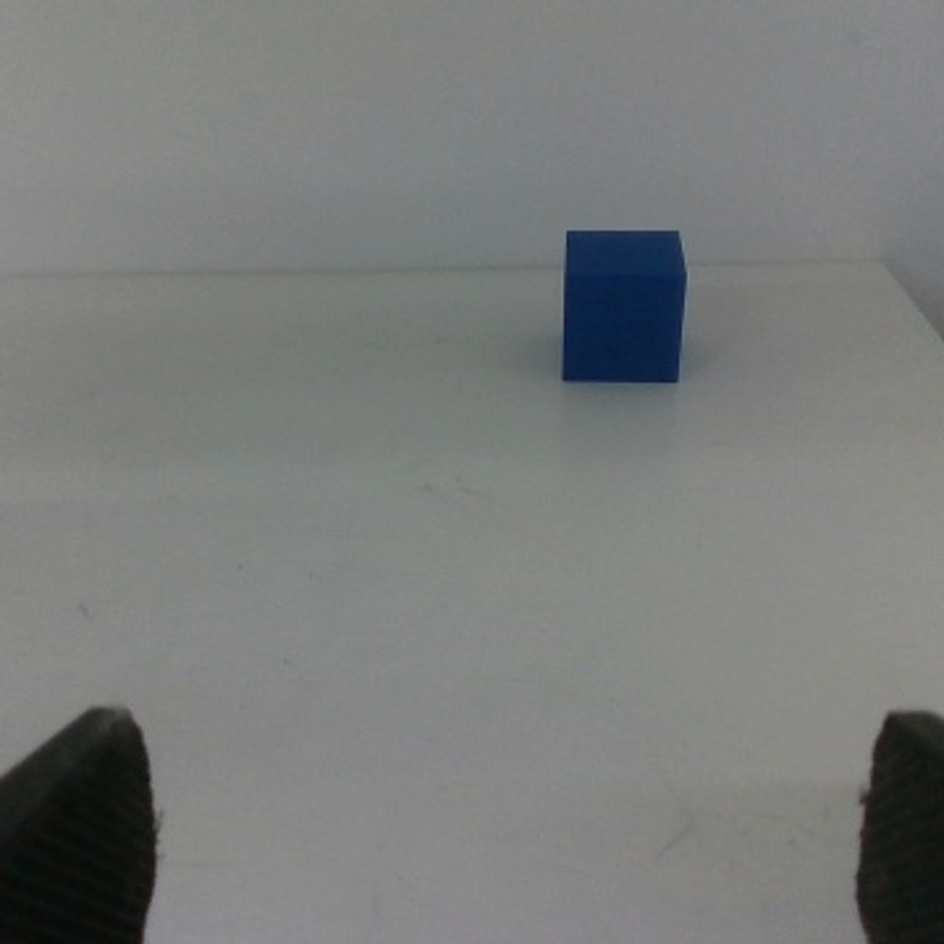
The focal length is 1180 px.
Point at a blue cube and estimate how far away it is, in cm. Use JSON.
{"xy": [622, 305], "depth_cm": 49.6}
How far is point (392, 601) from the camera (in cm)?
38.7
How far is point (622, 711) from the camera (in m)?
0.34
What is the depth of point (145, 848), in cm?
11.5
